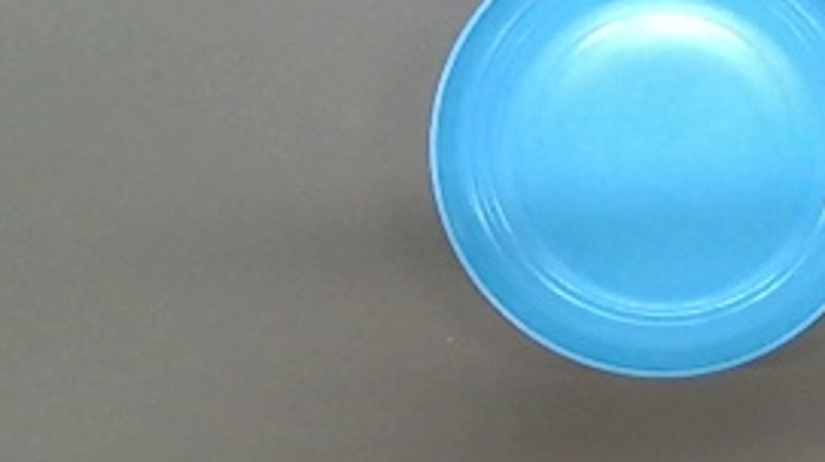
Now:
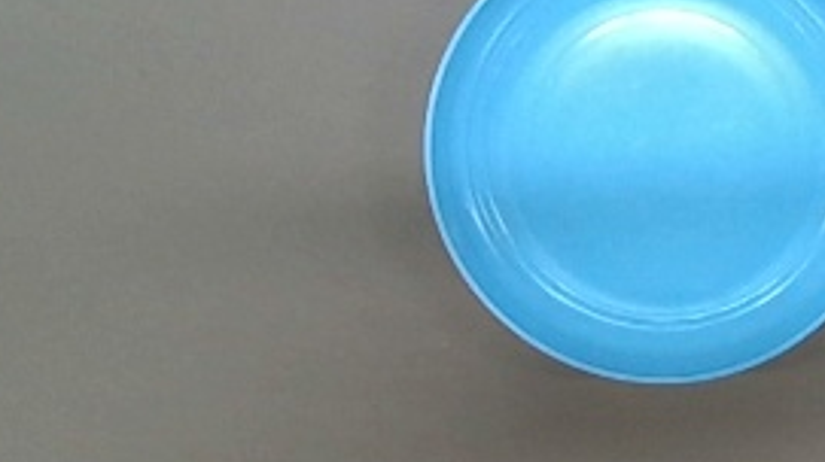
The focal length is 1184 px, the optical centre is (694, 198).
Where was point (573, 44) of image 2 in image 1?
[575, 46]
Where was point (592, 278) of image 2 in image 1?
[593, 275]
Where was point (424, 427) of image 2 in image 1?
[429, 422]
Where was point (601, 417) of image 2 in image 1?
[602, 413]
